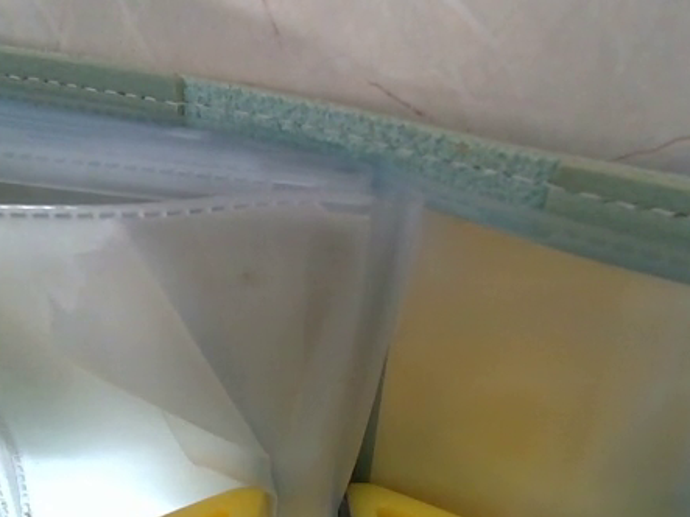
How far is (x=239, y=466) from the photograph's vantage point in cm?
8.3

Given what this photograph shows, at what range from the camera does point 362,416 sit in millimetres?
77

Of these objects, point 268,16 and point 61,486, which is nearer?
point 268,16

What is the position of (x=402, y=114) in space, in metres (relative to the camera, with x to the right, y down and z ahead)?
(0.006, -0.015, 0.067)

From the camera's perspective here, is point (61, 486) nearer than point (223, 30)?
No

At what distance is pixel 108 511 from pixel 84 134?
0.200 ft

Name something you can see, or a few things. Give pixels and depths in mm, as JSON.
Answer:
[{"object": "yellowish panel", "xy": [550, 408], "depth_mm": 74}]

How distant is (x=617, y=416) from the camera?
0.237ft

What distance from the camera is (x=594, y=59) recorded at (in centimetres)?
5.9

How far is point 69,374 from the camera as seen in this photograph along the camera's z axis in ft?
0.263

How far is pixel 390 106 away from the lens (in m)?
0.067

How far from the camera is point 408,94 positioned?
0.217ft

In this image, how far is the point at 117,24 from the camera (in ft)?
0.244

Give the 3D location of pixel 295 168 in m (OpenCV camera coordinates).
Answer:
(-0.005, -0.010, 0.066)

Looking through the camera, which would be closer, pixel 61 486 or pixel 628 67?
pixel 628 67

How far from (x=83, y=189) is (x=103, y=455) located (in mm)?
42
